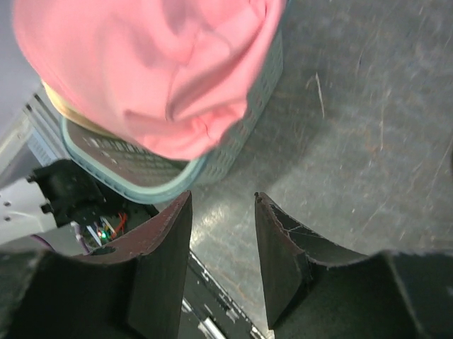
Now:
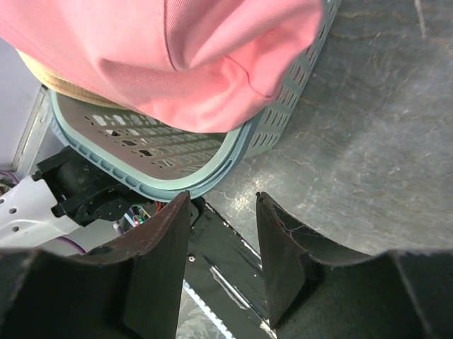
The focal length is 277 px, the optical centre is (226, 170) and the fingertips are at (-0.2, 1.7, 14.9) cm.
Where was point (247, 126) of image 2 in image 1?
[203, 159]
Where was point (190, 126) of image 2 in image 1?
[167, 154]
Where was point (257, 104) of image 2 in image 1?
[210, 146]
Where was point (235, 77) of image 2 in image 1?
[199, 128]
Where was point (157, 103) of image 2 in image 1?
[147, 137]
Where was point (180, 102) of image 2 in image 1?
[163, 138]
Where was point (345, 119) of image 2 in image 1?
[273, 164]
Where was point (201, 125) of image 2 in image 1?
[174, 154]
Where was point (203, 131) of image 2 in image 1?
[175, 157]
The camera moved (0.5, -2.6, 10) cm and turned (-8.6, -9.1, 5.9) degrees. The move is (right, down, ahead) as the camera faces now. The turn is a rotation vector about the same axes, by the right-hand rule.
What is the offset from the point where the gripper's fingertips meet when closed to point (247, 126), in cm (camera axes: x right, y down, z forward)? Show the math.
Same point in image 1: (203, 159)
Lens distortion: small, but the parallax is too slight for a reliable depth
Depth: about 16.6 cm
Right of the camera = (x - centre x) * depth / focal length = (247 - 226) * 16.6 / 277 = 1.3 cm
Down from the camera = (y - centre y) * depth / focal length = (126 - 170) * 16.6 / 277 = -2.6 cm
From the fingertips = (right, down, depth) - fingertips = (1.3, -2.6, 16.6) - (-0.2, 1.7, 14.9) = (1.5, -4.3, 1.7) cm
Is that point where the fingertips would close? no
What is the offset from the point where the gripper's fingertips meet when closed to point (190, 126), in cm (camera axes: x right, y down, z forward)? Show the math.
Same point in image 1: (167, 154)
Lens distortion: small
Without the rotation = (167, 154) rotated by (8.6, 9.1, -5.9) degrees = (208, 116)
Disparity in x = 208 - 190 = 18 px
Pixels from centre = 208 - 226 = -18 px
Depth = (focal length * move right - pixels from centre * move ahead) / disparity = (277 * 0.5 - (-18) * 10) / 18 = (138.5 - (-180)) / 18 = 318.5 / 18 = 17.7 cm
Right of the camera = (x - centre x) * depth / focal length = (190 - 226) * 17.7 / 277 = -2.3 cm
Down from the camera = (y - centre y) * depth / focal length = (126 - 170) * 17.7 / 277 = -2.8 cm
From the fingertips = (right, down, depth) - fingertips = (-2.3, -2.8, 17.7) - (-0.2, 1.7, 14.9) = (-2.1, -4.5, 2.8) cm
Is that point where the fingertips would close? no
